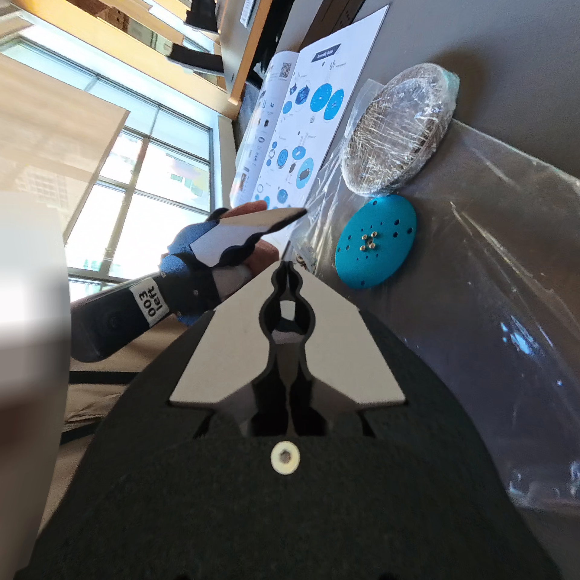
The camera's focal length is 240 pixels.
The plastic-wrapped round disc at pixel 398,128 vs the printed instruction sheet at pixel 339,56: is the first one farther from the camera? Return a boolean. false
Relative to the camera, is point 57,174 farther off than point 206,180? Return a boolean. false
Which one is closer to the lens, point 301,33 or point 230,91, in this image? point 301,33
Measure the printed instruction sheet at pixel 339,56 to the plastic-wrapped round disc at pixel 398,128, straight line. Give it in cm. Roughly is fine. 20 centimeters
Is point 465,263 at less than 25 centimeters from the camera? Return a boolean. true
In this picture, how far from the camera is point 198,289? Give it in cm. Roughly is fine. 21 centimeters
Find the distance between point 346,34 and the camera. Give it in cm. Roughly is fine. 29 centimeters
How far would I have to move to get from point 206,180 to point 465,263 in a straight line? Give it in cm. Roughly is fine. 379 centimeters
